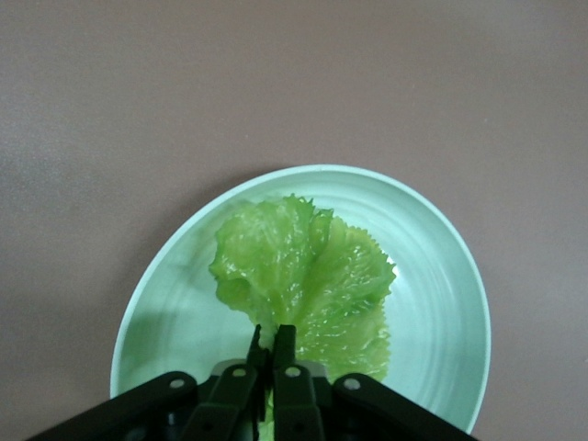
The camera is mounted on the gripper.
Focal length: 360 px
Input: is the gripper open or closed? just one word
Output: closed
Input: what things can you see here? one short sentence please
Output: there's a leaf of lettuce on a mint green plate, on a plain brownish surface, with a black gripper at the bottom.
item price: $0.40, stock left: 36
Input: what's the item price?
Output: the item price is $0.40.
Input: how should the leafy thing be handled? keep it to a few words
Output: grip it gently so it doesn't tear
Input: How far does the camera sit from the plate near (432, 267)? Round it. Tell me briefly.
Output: Close to 20 centimeters.
